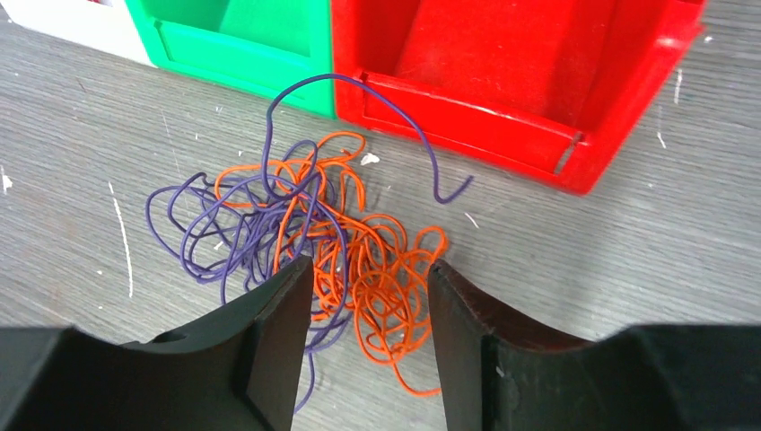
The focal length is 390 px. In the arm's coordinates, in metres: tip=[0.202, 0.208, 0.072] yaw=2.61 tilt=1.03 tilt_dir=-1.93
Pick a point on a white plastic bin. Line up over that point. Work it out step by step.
White plastic bin: pixel (83, 21)
Spot straight below the gripper: (399, 268)
Gap right in the picture ≈ -0.181 m
Gap up in the picture ≈ 0.143 m
Picture right, in the arm's axes = (cos(yaw), sin(yaw)) = (cos(2.61), sin(2.61)) = (-0.862, 0.507)
Picture up, in the arm's axes = (-sin(yaw), cos(yaw)) = (-0.507, -0.862)
Move = gap right × picture right + gap up × picture up = -0.181 × (-0.862, 0.507) + 0.143 × (-0.507, -0.862) = (0.084, -0.215) m
New position = tip + move = (0.202, 0.208) + (0.084, -0.215) = (0.286, -0.007) m
Distance to move = √(0.084² + (-0.215)²) = 0.231 m
Lined up to begin with (within 0.02 m)? 0.231 ≥ 0.02, so no
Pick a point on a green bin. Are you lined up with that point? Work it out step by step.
Green bin: pixel (249, 45)
Spot straight below the gripper: (399, 268)
Gap right in the picture ≈ -0.064 m
Gap up in the picture ≈ 0.107 m
Picture right, in the arm's axes = (cos(yaw), sin(yaw)) = (cos(2.61), sin(2.61)) = (-0.862, 0.507)
Picture up, in the arm's axes = (-sin(yaw), cos(yaw)) = (-0.507, -0.862)
Move = gap right × picture right + gap up × picture up = -0.064 × (-0.862, 0.507) + 0.107 × (-0.507, -0.862) = (0.001, -0.125) m
New position = tip + move = (0.202, 0.208) + (0.001, -0.125) = (0.203, 0.083) m
Distance to move = √(0.001² + (-0.125)²) = 0.125 m
Lined up (within 0.02 m)? 0.125 ≥ 0.02, so no
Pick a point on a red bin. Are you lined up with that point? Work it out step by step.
Red bin: pixel (524, 78)
Spot straight below the gripper: (399, 268)
Gap right in the picture ≈ 0.066 m
Gap up in the picture ≈ 0.095 m
Picture right, in the arm's axes = (cos(yaw), sin(yaw)) = (cos(2.61), sin(2.61)) = (-0.862, 0.507)
Picture up, in the arm's axes = (-sin(yaw), cos(yaw)) = (-0.507, -0.862)
Move = gap right × picture right + gap up × picture up = 0.066 × (-0.862, 0.507) + 0.095 × (-0.507, -0.862) = (-0.105, -0.048) m
New position = tip + move = (0.202, 0.208) + (-0.105, -0.048) = (0.097, 0.160) m
Distance to move = √((-0.105)² + (-0.048)²) = 0.115 m
Lined up (within 0.02 m)? 0.115 ≥ 0.02, so no
